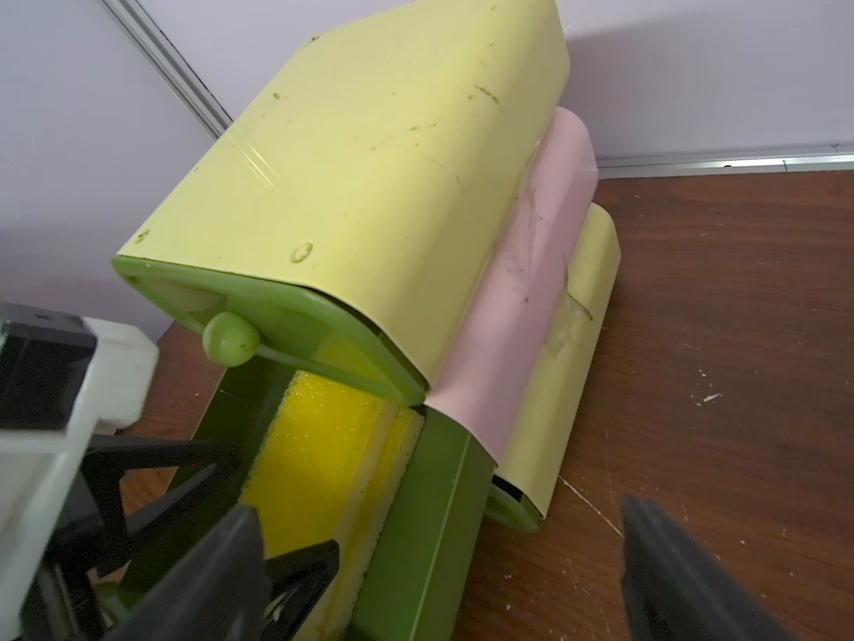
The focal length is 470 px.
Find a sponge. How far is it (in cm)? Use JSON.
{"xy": [320, 443], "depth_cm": 25.8}
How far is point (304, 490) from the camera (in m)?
0.250
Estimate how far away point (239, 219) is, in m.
0.220
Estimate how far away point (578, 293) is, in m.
0.302
